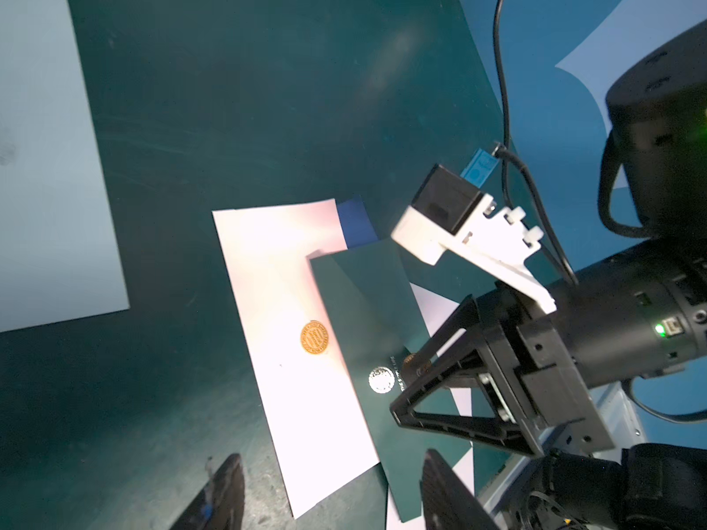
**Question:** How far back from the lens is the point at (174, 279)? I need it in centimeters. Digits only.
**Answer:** 19.4

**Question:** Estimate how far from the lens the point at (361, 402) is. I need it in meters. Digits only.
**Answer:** 0.246

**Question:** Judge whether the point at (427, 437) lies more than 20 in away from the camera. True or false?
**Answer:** false

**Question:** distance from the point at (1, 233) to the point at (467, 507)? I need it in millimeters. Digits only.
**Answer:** 246

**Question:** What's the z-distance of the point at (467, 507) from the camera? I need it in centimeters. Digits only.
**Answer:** 6.5

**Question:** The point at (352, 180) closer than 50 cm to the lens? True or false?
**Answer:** true

